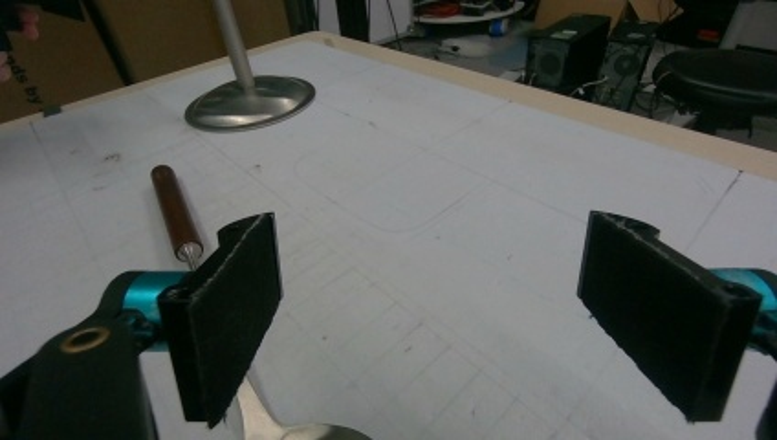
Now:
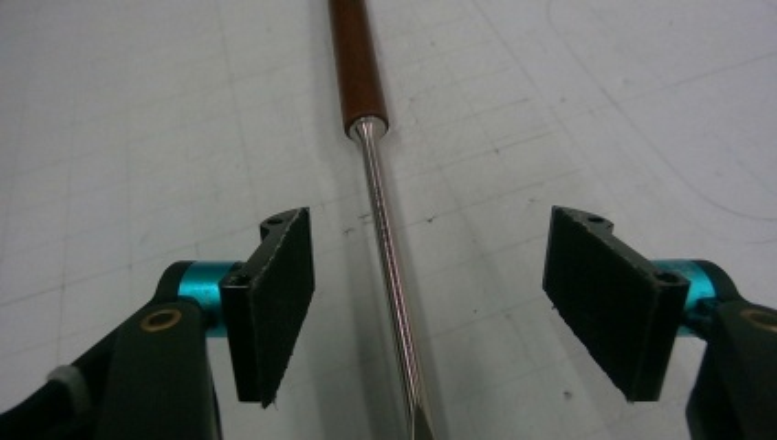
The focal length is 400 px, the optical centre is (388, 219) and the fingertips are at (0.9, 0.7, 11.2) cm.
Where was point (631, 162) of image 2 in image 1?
[345, 225]
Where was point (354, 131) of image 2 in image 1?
[181, 254]
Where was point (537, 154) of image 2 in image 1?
[296, 237]
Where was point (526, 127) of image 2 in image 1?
[288, 226]
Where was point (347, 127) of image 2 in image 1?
[176, 254]
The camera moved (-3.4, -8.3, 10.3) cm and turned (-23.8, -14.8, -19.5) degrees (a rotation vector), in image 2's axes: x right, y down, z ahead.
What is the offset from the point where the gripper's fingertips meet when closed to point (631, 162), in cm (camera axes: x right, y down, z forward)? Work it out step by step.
In image 1: (345, 225)
Lens distortion: small
With the camera's turn undone = (345, 225) rotated by (23.8, 14.8, 19.5) degrees = (480, 54)
Shift in x = 480 - 631 = -151 px
Pixels from centre = 480 - 388 = 92 px
Depth = (focal length * move right - pixels from centre * move ahead) / shift = (400 * (-3.4) - 92 * 10.3) / (-151) = (-1360 - 947.6) / (-151) = -2307.6 / (-151) = 15.3 cm
Right of the camera = (x - centre x) * depth / focal length = (631 - 388) * 15.3 / 400 = 9.3 cm
Down from the camera = (y - centre y) * depth / focal length = (162 - 219) * 15.3 / 400 = -2.2 cm
Offset = (right, down, depth) - fingertips = (9.3, -2.2, 15.3) - (0.9, 0.7, 11.2) = (8.4, -2.9, 4.1) cm
Between the fingers? no
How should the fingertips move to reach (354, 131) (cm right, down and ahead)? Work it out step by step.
In image 1: (181, 254)
Lens distortion: small
With the camera's turn undone = (181, 254) rotated by (23.8, 14.8, 19.5) degrees = (316, 35)
Shift in y = 35 - 131 = -96 px
Pixels from centre = 35 - 219 = -184 px
Depth = (focal length * move down - pixels from centre * move ahead) / shift = (400 * (-8.3) - (-184) * 10.3) / (-96) = (-3320 - (-1895.2)) / (-96) = -1424.8 / (-96) = 14.8 cm
Right of the camera = (x - centre x) * depth / focal length = (354 - 388) * 14.8 / 400 = -1.3 cm
Down from the camera = (y - centre y) * depth / focal length = (131 - 219) * 14.8 / 400 = -3.3 cm
Offset = (right, down, depth) - fingertips = (-1.3, -3.3, 14.8) - (0.9, 0.7, 11.2) = (-2.2, -4.0, 3.6) cm
Between the fingers? no
